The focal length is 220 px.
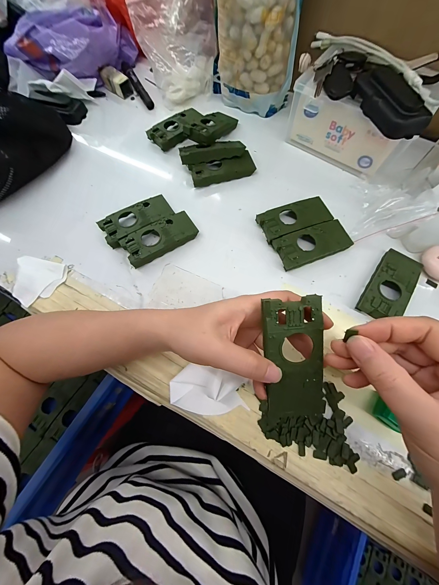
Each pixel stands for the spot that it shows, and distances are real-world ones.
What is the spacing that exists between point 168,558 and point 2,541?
5.09 inches

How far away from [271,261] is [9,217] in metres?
0.42

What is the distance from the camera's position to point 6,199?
0.36m

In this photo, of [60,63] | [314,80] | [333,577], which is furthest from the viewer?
[333,577]

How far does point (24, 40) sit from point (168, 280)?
50.1 centimetres

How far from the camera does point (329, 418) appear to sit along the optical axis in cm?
24.9

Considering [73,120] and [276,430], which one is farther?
[73,120]

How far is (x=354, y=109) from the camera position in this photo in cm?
29.5

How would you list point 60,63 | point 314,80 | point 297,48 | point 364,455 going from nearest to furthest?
1. point 364,455
2. point 314,80
3. point 297,48
4. point 60,63

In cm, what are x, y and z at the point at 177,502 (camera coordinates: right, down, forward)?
(-4.6, 22.8, 24.2)

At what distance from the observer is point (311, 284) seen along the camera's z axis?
30.3 centimetres

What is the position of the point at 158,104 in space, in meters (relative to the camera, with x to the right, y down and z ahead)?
(-0.119, -0.368, 0.436)

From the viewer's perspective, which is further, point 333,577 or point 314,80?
point 333,577

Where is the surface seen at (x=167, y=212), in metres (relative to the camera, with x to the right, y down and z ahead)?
(-0.078, -0.121, 0.335)

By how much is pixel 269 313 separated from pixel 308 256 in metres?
0.16

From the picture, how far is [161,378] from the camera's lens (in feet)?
0.87

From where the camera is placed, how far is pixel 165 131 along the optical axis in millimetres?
384

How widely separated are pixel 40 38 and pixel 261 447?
0.71 meters

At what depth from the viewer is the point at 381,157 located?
327 millimetres

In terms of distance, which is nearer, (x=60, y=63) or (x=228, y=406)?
(x=228, y=406)

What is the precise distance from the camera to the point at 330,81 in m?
0.29

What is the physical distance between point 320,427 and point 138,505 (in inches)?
7.86

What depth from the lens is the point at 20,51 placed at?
398 mm
